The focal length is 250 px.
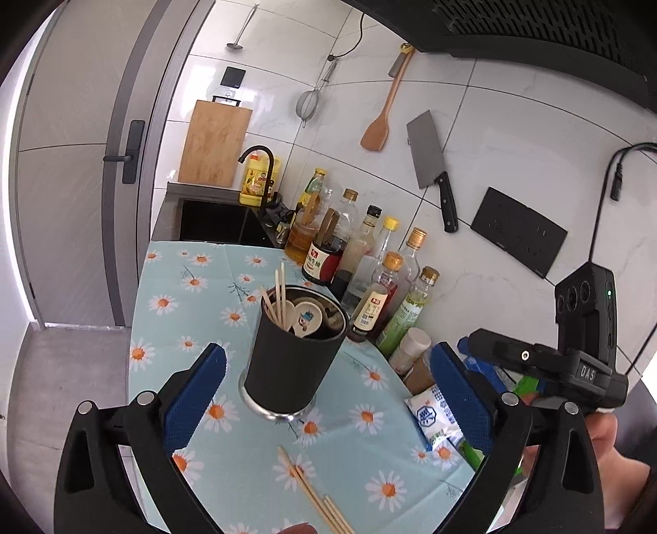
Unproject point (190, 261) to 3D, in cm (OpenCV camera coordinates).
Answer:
(-34.2, -3.3, 55.3)

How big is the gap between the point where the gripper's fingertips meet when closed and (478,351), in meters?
0.096

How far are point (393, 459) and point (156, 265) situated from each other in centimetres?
60.8

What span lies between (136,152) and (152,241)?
56.1 centimetres

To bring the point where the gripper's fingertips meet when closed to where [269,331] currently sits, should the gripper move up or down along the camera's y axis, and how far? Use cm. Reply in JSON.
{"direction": "down", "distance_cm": 2.4}

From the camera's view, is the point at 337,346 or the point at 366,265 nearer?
the point at 337,346

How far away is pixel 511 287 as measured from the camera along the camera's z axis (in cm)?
35.1

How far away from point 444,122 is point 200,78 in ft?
3.045

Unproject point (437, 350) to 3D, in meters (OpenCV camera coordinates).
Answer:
(0.048, 0.034, 0.103)

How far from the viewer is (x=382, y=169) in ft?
1.997

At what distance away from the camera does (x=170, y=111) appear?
71.5 centimetres

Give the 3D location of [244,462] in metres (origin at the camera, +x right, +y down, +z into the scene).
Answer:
(-0.105, 0.232, 0.237)

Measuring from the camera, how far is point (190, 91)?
705 millimetres

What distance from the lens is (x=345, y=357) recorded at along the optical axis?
1.561ft

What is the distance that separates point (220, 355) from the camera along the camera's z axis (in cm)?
10.2

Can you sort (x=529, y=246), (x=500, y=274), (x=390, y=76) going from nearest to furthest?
(x=529, y=246) → (x=500, y=274) → (x=390, y=76)

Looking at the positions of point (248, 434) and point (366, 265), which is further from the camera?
point (366, 265)

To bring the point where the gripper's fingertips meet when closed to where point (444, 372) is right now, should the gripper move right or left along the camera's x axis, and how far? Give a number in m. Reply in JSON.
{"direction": "right", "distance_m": 0.049}

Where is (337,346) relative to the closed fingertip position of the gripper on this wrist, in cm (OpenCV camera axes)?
(0.9, 4.5, 14.5)

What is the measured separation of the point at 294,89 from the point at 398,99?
23.73 inches

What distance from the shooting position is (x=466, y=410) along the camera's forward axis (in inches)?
2.89

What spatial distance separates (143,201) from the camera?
2.852 ft

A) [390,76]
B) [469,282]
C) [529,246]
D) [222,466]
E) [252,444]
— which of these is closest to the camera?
[222,466]

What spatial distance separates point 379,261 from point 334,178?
0.379 metres

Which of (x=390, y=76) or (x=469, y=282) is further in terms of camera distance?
(x=390, y=76)

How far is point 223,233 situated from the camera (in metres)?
1.057

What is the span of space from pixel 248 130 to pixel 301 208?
1.647 ft
